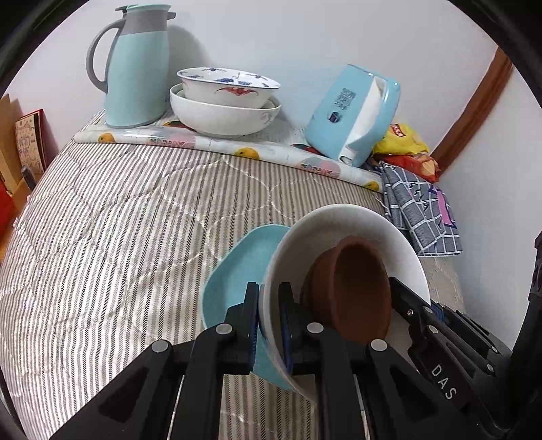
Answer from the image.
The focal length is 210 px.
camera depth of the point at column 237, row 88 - 0.230 m
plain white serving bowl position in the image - column 223, row 117
